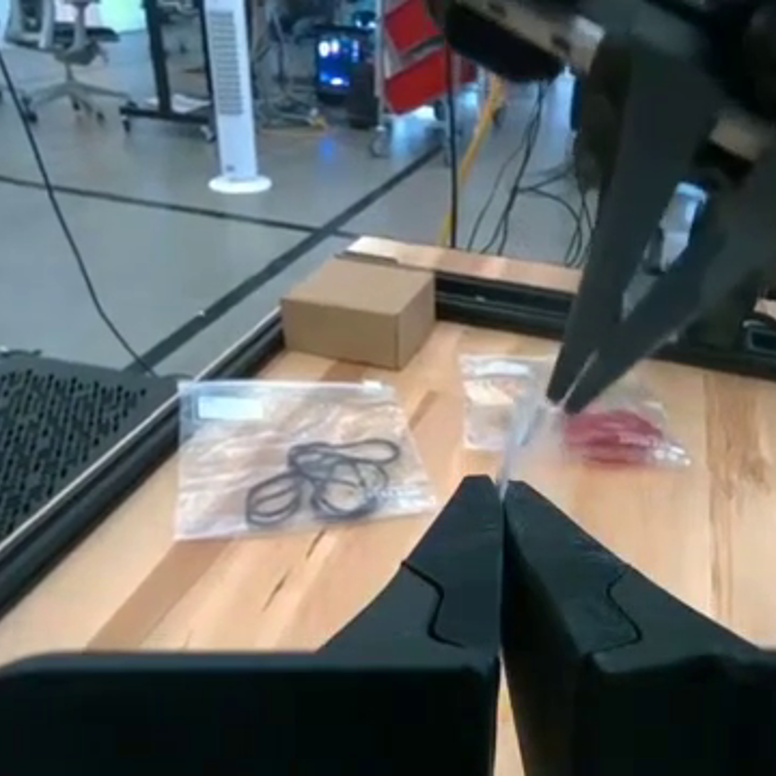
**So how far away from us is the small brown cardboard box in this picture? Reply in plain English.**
The small brown cardboard box lies at roughly 582 millimeters from the camera.

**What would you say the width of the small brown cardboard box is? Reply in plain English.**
The physical width of the small brown cardboard box comes out to 132 millimeters.

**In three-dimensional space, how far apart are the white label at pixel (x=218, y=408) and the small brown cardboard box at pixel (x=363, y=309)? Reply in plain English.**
Measured point to point, the white label at pixel (x=218, y=408) and the small brown cardboard box at pixel (x=363, y=309) are 146 millimeters apart.

